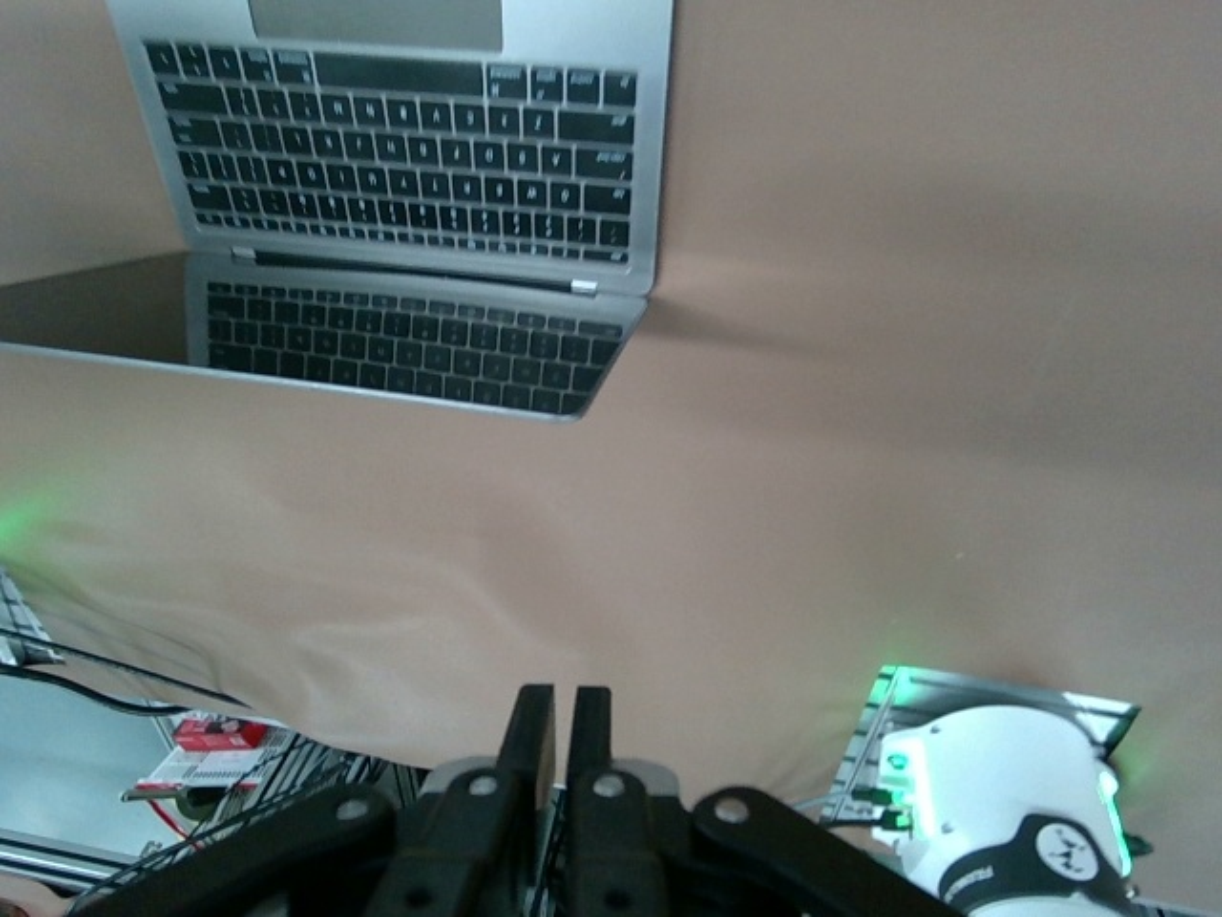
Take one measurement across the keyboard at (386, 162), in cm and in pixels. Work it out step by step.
Actual span ≈ 10.1 cm
Edges: (381, 242), (393, 59)
Span in the image = √((393 − 381)² + (242 − 59)²) = 183 px
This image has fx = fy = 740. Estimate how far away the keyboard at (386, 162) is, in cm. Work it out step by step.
Depth = focal length × actual span ÷ span in the image = 740 × 10.1 ÷ 183 = 40.8 cm
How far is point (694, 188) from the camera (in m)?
0.403
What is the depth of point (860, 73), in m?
0.358
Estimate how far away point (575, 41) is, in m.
0.364
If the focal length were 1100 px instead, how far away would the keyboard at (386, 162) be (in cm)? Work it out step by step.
Depth = focal length × actual span ÷ span in the image = 1100 × 10.1 ÷ 183 = 60.7 cm
